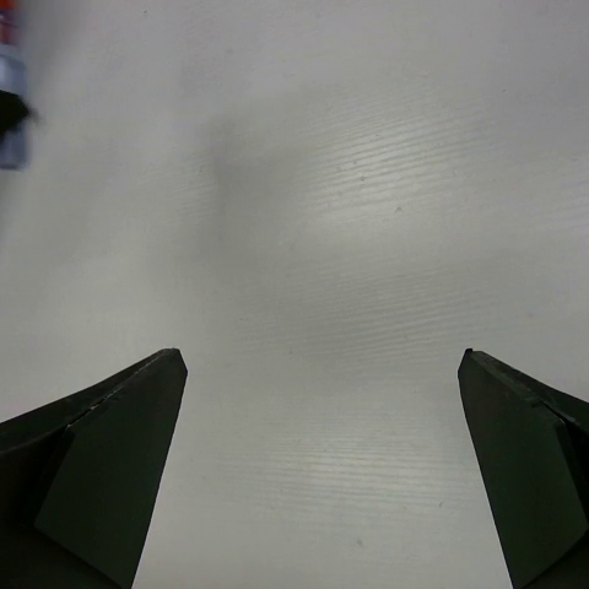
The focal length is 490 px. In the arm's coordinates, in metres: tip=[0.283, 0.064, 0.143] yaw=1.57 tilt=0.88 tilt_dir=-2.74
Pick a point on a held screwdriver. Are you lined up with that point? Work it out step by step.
Held screwdriver: at (0, 74)
Where the gripper would land if lowered vertically: (428, 313)
Error right in the image ≈ -0.187 m
Error up in the image ≈ 0.126 m
Image right, in the arm's axes = (cos(yaw), sin(yaw)) = (cos(1.57), sin(1.57)) = (0.001, 1.000)
Image up, in the arm's axes = (-sin(yaw), cos(yaw)) = (-1.000, 0.001)
Move = error right × image right + error up × image up = -0.187 × (0.001, 1.000) + 0.126 × (-1.000, 0.001) = (-0.126, -0.187) m
New position = tip + move = (0.283, 0.064) + (-0.126, -0.187) = (0.157, -0.123) m
Length of the move = √((-0.126)² + (-0.187)²) = 0.225 m
Lined up (within 0.02 m)? 0.225 ≥ 0.02, so no
